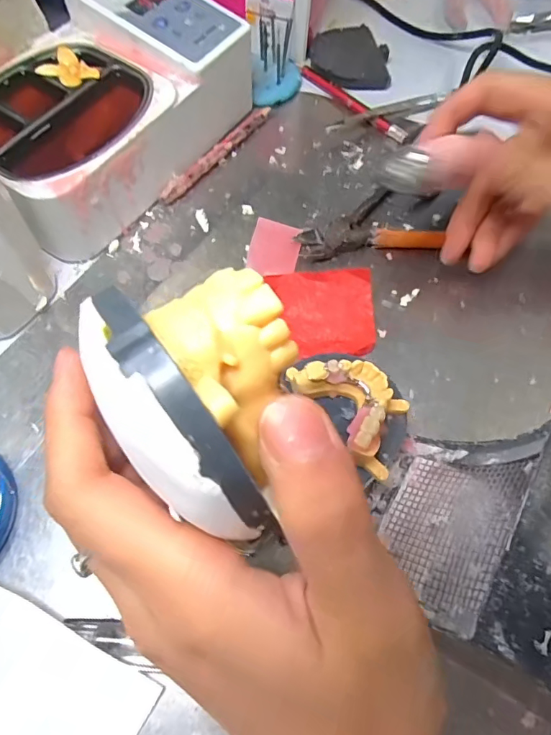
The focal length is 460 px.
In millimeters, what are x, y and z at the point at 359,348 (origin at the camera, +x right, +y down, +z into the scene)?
(48, -10, 265)

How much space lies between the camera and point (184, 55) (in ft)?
0.956

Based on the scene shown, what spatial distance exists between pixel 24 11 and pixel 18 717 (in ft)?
1.312

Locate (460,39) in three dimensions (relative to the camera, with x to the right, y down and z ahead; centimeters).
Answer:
(15.1, -26.7, 39.4)

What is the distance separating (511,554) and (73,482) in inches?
5.16

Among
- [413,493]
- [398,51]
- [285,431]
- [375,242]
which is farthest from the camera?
[398,51]

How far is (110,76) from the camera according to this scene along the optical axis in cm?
29.3

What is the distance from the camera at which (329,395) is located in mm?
239

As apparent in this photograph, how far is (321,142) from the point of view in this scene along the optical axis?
1.141 ft

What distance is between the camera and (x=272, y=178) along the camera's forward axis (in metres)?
0.329

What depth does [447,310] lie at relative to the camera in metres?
0.290

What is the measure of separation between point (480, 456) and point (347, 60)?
32.7 cm

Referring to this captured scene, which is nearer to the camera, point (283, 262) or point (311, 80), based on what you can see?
point (283, 262)

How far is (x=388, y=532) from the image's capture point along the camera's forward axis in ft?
0.714

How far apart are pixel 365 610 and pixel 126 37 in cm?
34.3

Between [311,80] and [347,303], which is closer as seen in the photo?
[347,303]

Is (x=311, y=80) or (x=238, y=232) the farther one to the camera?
(x=311, y=80)

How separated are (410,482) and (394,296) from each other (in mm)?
118

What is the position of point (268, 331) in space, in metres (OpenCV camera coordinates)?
(-0.001, -0.008, 0.101)

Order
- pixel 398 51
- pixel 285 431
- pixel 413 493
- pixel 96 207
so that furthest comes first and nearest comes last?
pixel 398 51 → pixel 96 207 → pixel 413 493 → pixel 285 431

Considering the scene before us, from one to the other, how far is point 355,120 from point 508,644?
13.38 inches

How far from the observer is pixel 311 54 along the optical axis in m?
0.379

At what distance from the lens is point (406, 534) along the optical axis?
8.30 inches
